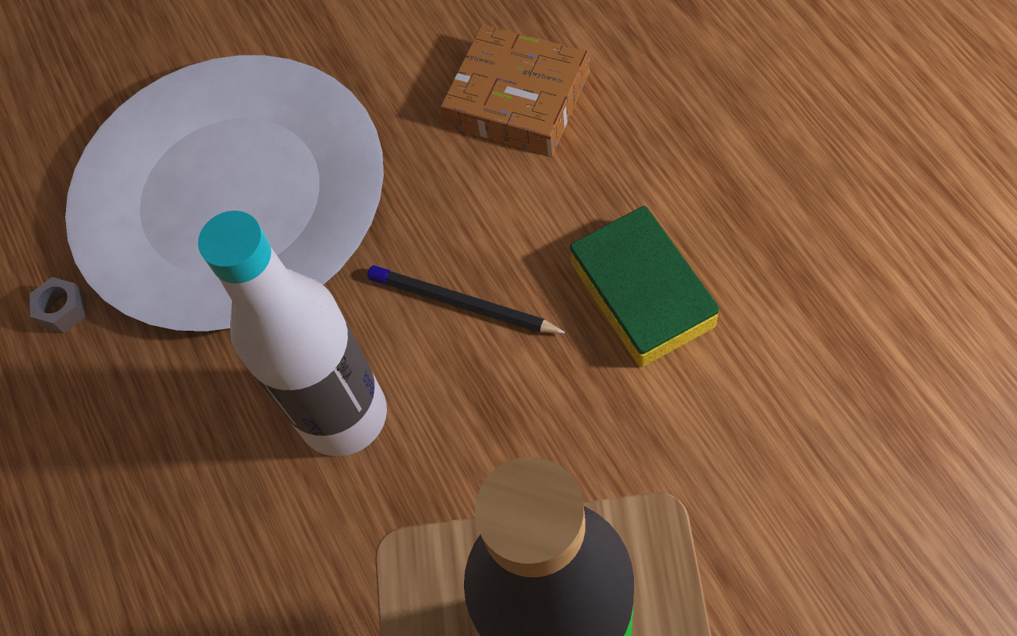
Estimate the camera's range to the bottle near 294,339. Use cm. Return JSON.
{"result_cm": 56.6}

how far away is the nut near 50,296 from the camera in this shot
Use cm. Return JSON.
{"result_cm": 76.6}

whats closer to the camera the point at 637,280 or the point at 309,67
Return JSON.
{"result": "point at 637,280"}

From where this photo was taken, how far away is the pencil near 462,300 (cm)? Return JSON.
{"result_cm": 73.3}

